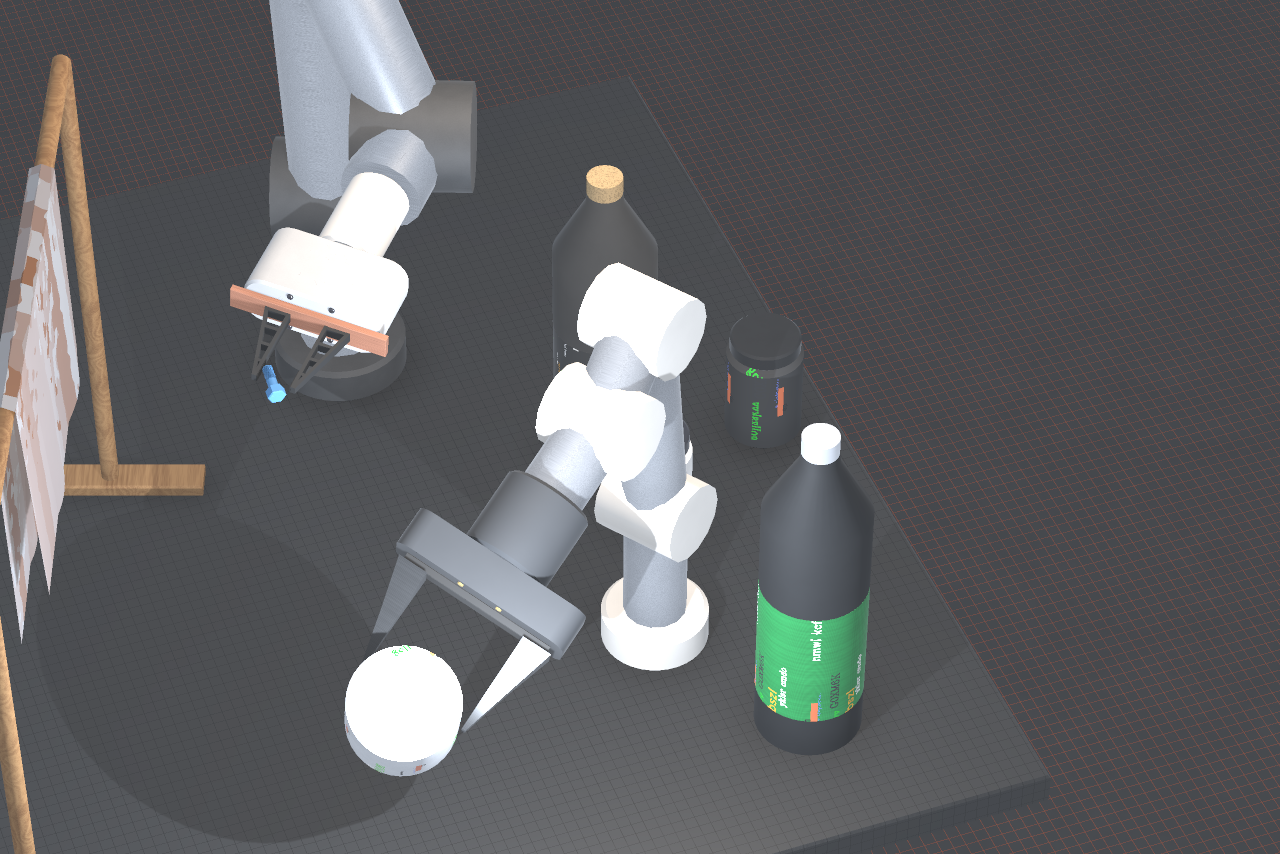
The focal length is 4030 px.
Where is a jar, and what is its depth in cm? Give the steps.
Location: (403, 710)
Opposite edges: (403, 646), (403, 775)
Span in the image = 775 − 646 = 129 px
Actual span ≈ 9.8 cm
Depth = focal length × actual span ÷ span in the image = 4030 × 9.8 ÷ 129 = 306.2 cm
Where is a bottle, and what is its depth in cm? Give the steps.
Location: (813, 600)
Opposite edges: (758, 586), (869, 591)
Span in the image = √((869 − 758)² + (591 − 586)²) = 111 px
Actual span ≈ 8.6 cm
Depth = focal length × actual span ÷ span in the image = 4030 × 8.6 ÷ 111 = 312.2 cm
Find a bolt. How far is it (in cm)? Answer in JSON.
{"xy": [273, 387], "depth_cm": 301.7}
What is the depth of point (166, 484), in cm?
344.8
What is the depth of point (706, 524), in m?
3.242
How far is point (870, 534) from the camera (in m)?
3.108
